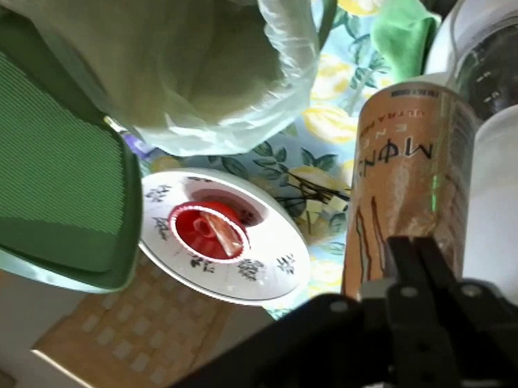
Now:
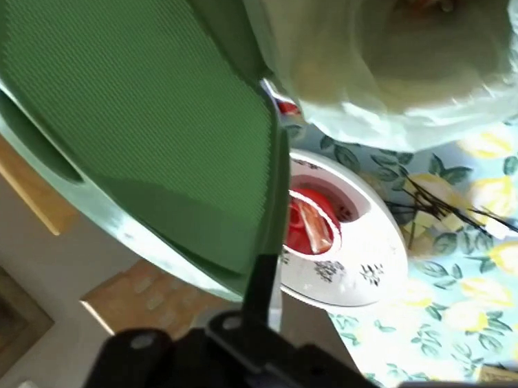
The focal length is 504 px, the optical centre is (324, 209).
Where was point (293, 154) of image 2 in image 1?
[187, 173]
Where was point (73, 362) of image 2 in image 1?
out of view
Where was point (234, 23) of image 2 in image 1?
[67, 80]
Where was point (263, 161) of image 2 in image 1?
[118, 183]
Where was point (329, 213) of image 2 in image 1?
[231, 218]
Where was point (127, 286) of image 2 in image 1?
[74, 326]
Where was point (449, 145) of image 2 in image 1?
[310, 138]
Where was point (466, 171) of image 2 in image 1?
[332, 157]
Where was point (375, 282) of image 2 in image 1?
[291, 271]
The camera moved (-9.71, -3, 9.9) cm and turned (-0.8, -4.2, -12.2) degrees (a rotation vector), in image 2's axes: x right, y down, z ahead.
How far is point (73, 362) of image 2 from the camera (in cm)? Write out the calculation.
In image 1: out of view, so can't triangulate
Depth by eye ≈ 138.2 cm
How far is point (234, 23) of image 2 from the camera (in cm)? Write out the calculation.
In image 1: (67, 80)
Lens distortion: small
Without the rotation = (67, 80) rotated by (0.8, 4.2, 12.2) degrees = (143, 30)
Shift in x = 143 - 234 = -91 px
Pixels from centre = 143 - 324 = -181 px
Depth = (focal length * move right - pixels from centre * move ahead) / shift = (504 * (-9.71) - (-181) * 9.9) / (-91) = (-4893.84 - (-1791.9)) / (-91) = -3101.94 / (-91) = 34.1 cm
